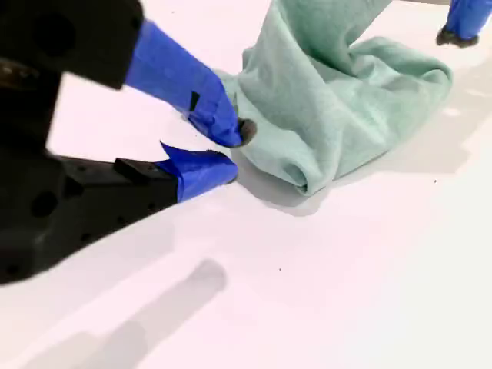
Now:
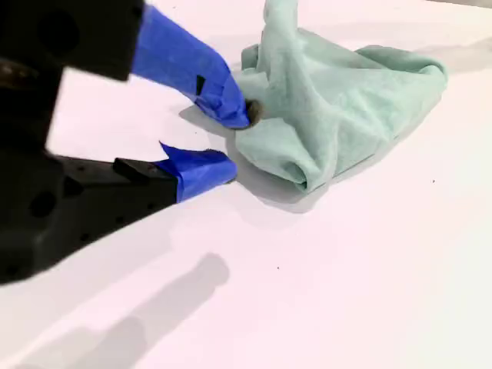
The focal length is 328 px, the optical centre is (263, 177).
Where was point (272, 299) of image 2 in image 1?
[273, 302]
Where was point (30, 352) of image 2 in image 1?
[30, 356]
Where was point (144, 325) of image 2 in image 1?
[144, 329]
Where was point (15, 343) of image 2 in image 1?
[15, 347]
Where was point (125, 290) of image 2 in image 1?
[125, 293]
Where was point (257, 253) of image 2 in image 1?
[257, 255]
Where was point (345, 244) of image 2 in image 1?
[346, 247]
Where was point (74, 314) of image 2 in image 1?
[73, 317]
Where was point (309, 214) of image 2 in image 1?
[310, 215]
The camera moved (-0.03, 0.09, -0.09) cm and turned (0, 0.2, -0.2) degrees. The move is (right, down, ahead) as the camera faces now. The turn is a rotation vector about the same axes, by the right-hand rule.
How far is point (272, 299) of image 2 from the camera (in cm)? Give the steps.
In image 1: (273, 302)
Lens distortion: too large to triangulate
Estimated depth ≈ 12.8 cm
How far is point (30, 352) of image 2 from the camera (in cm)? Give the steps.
In image 1: (30, 356)
Lens distortion: too large to triangulate
Estimated depth ≈ 11.7 cm
